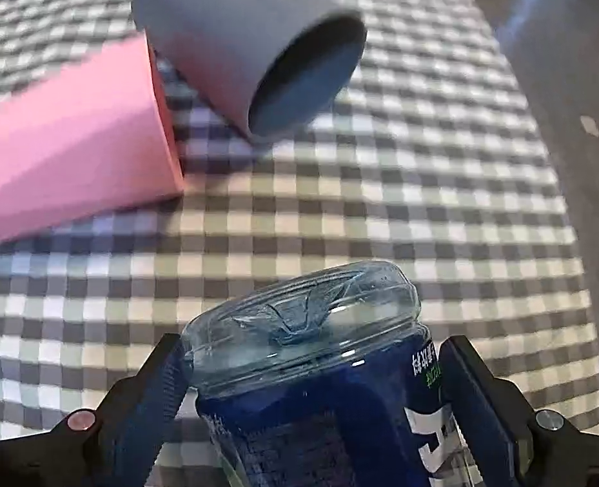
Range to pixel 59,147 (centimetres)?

about 11.2 centimetres

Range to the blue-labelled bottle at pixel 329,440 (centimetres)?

about 8.4 centimetres

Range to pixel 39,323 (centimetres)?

about 13.9 centimetres

